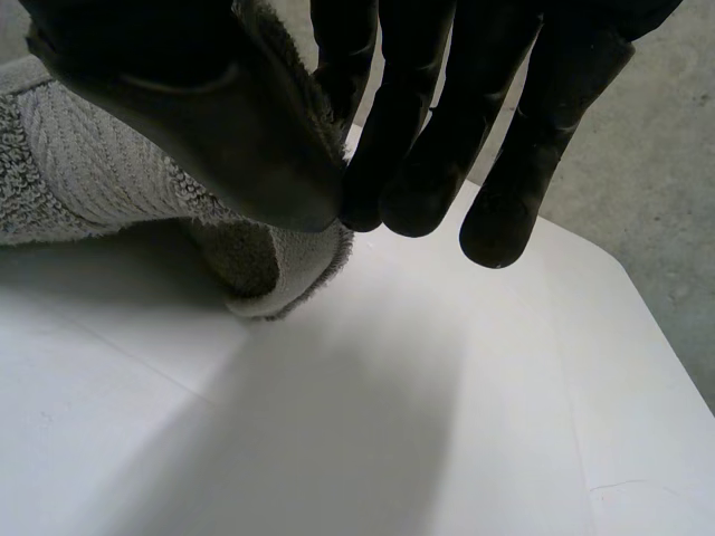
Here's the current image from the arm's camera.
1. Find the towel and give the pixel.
x=101, y=169
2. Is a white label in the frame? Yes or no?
no
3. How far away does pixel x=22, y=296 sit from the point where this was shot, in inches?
6.4 inches
